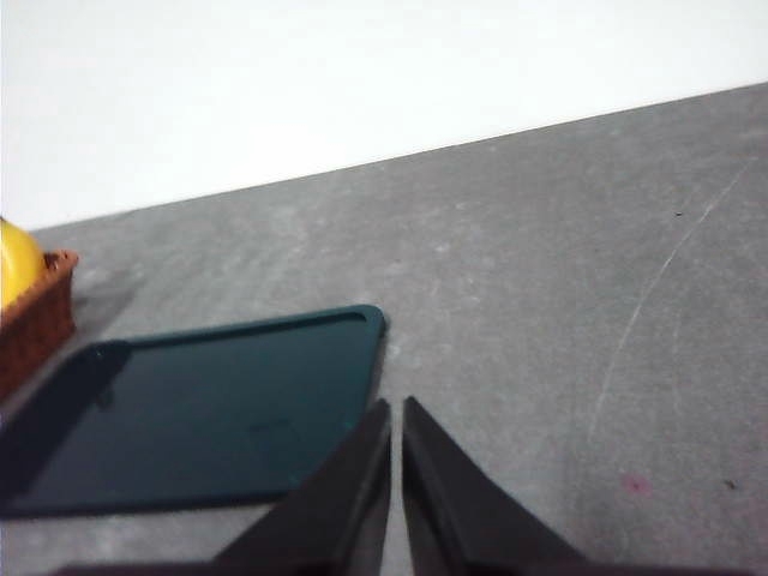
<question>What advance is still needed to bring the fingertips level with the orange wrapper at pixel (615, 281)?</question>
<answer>Not in this picture</answer>
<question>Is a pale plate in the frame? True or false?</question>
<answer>False</answer>
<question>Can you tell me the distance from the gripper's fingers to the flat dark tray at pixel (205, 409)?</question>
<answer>10.4 in</answer>
